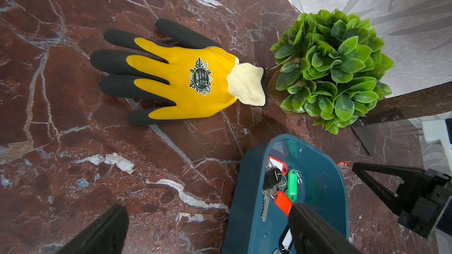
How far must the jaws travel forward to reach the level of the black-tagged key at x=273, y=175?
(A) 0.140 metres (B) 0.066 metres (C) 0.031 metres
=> (A)
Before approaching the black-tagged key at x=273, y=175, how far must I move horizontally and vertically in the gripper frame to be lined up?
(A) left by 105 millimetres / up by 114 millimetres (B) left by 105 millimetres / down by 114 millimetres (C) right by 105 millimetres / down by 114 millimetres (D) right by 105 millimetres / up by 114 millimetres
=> (C)
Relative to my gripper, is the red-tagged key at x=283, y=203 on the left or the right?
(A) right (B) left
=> (A)
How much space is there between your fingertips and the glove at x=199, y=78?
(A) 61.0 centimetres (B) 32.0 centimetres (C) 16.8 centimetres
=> (C)
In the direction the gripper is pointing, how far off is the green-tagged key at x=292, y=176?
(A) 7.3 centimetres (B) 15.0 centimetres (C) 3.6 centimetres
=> (B)
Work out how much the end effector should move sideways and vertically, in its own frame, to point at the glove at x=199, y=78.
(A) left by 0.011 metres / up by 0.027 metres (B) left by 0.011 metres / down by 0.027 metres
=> (A)
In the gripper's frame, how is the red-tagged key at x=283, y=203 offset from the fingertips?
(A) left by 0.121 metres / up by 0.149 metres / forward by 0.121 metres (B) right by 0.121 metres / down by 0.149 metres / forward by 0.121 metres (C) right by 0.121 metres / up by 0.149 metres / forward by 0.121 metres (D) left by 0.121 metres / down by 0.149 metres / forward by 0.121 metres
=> (B)
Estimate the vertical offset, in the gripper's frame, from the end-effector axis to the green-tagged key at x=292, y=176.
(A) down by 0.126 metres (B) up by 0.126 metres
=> (A)
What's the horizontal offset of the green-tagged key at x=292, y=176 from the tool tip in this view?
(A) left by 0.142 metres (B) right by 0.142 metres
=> (B)
